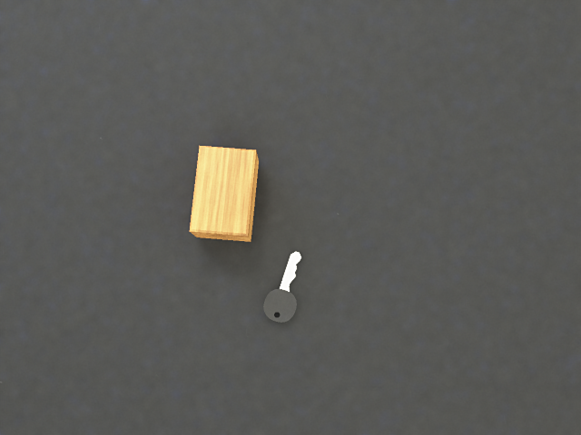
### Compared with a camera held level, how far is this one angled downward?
80 degrees

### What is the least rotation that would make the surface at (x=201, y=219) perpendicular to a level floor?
90 degrees

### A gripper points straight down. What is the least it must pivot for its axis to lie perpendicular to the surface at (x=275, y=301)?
0 degrees

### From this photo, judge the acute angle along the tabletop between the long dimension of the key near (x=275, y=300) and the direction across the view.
72 degrees

